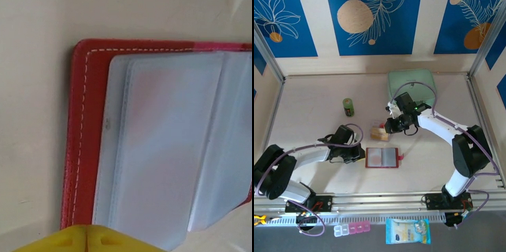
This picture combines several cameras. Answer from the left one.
1. Exercise: find the lateral displacement from the fingertips to the card holder @ (175, 150). (Unit: mm) Use signs: + is right.
37
2. how far till the fingertips are even with the card holder @ (175, 150)
(Unit: mm)
42
3. In the gripper's own coordinates, how far up or down is the card holder @ (175, 150) from its approach axis, in mm? Positive means down.
-8
